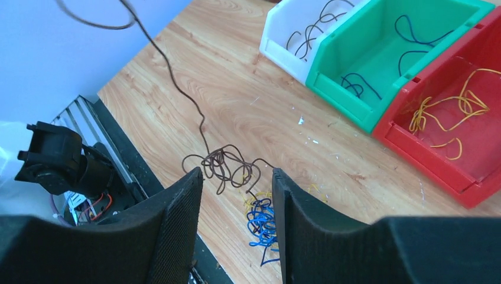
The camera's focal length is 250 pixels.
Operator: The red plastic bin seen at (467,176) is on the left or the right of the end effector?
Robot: right
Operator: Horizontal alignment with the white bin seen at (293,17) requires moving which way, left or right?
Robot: right
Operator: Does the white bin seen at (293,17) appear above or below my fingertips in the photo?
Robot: above
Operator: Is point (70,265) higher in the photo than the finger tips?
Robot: no
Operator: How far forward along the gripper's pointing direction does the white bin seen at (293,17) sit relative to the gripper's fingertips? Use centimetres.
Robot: approx. 35.1 centimetres
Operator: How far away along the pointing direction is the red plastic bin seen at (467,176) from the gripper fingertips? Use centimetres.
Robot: approx. 5.0 centimetres
